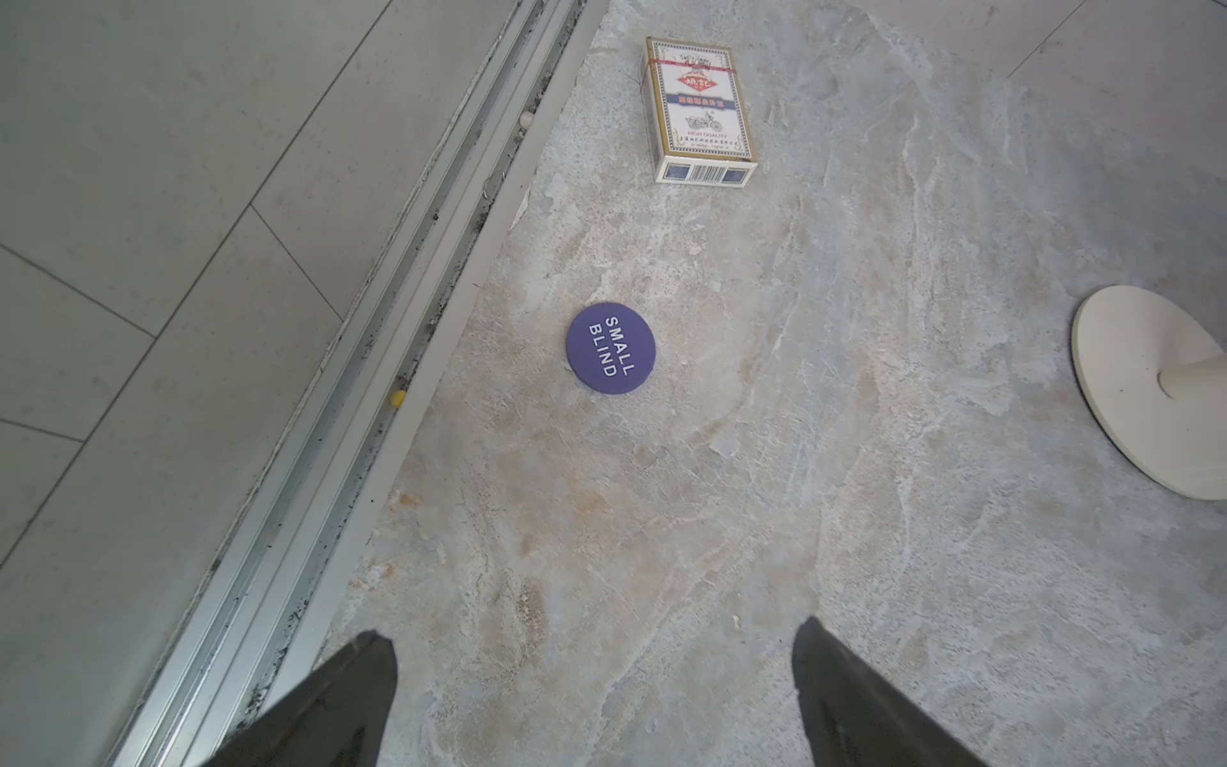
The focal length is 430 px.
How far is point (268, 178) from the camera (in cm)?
17.3
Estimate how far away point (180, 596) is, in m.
0.19
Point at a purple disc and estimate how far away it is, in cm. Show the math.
Position in the image: (611, 342)
Opposite edges: (611, 302), (611, 393)
Span in pixels = 393 - 302 = 91 px
True span: about 4.7 cm
Distance from the camera = focal length * true span / span in pixels = 430 * 4.7 / 91 = 22.2 cm
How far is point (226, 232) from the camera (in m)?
0.16
